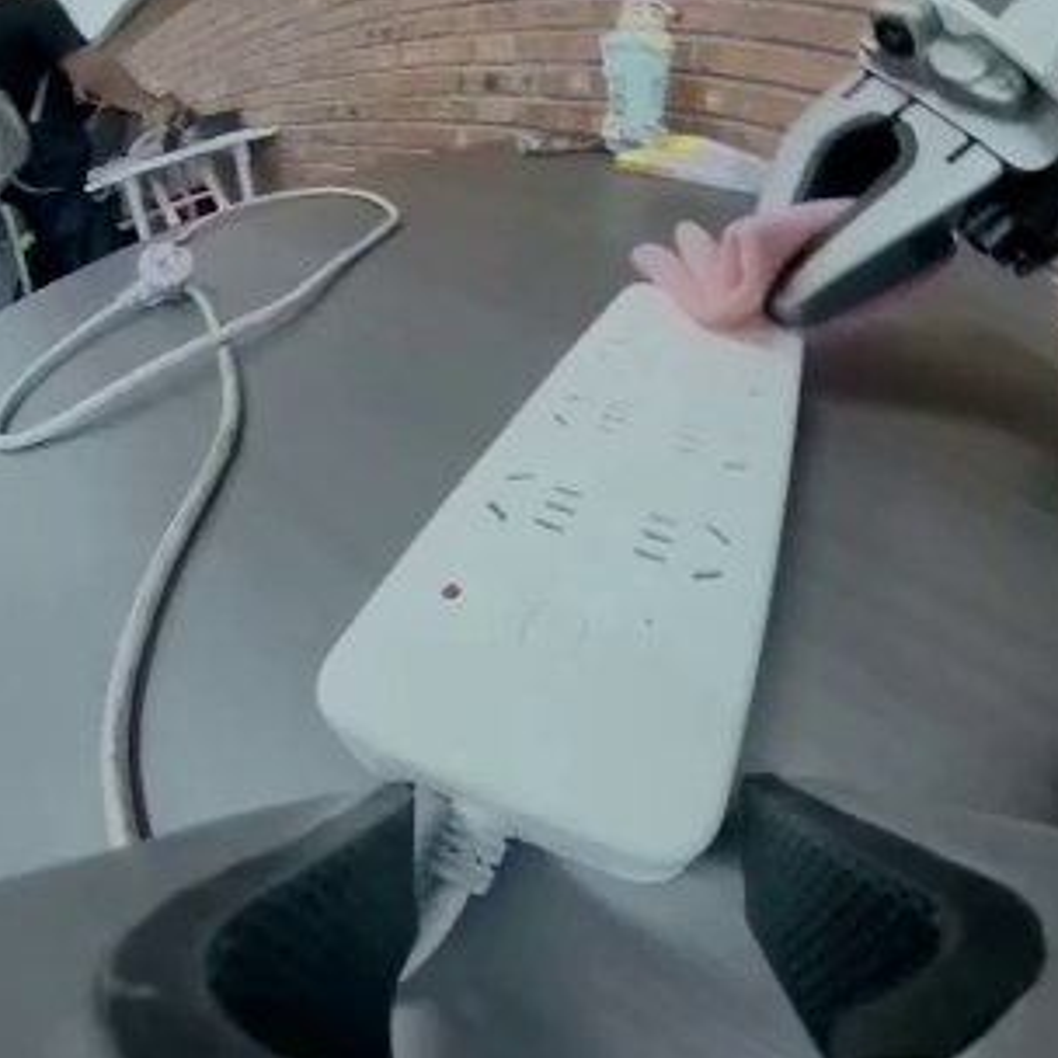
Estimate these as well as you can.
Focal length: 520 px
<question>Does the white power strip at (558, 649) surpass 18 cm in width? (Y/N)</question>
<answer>N</answer>
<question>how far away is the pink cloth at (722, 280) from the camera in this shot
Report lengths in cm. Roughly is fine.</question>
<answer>19 cm</answer>
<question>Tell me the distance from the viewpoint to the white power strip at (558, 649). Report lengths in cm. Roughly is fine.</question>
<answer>11 cm</answer>
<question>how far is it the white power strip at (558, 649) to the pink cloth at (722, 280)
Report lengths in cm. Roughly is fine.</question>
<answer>16 cm</answer>
